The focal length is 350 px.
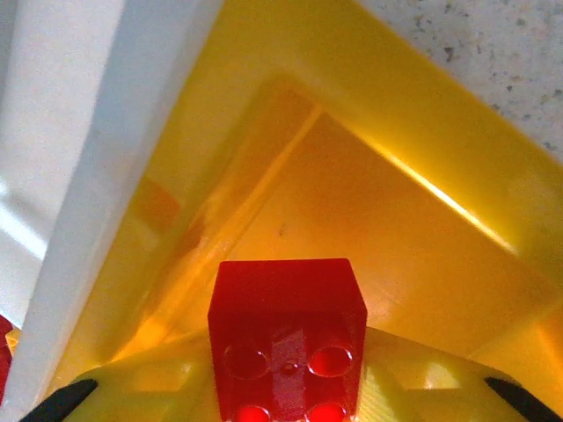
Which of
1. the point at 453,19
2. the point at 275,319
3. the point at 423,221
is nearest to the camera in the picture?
the point at 275,319

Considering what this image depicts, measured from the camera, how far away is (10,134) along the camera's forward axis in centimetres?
16.0

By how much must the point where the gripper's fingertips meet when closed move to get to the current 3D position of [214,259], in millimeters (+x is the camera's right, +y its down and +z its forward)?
(-30, -16, 52)

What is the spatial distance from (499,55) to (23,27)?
0.170 m

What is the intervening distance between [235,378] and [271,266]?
26 millimetres

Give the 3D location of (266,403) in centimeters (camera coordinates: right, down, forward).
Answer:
(-0.4, 4.1, 7.4)

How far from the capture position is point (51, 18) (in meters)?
0.129

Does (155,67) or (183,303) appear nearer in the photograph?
(155,67)

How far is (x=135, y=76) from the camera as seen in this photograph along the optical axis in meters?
0.127

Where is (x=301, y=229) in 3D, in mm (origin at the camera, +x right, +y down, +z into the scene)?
(7, 5, 130)

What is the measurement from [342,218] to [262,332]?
0.210 ft

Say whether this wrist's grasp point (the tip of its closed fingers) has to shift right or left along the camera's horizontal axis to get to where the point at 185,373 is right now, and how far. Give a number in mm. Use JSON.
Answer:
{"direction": "left", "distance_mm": 21}

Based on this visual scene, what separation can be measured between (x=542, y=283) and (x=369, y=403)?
81 mm

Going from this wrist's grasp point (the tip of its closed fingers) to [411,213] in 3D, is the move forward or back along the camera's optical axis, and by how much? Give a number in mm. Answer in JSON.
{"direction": "forward", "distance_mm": 23}

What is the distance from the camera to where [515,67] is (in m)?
0.094

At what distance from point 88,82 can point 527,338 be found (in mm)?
187

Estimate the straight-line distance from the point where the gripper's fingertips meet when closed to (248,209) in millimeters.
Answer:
54

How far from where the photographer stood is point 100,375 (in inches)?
2.54

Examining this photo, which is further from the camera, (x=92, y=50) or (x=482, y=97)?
(x=92, y=50)

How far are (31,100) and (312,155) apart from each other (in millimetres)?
127

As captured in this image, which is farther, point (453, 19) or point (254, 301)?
point (453, 19)

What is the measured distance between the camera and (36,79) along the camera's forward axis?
14.3 cm

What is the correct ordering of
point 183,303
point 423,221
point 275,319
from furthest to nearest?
1. point 183,303
2. point 423,221
3. point 275,319

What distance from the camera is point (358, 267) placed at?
0.426 ft

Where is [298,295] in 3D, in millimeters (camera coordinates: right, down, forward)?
(3, 17, 73)

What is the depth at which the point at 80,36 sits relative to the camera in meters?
0.129

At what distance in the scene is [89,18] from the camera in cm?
12.4
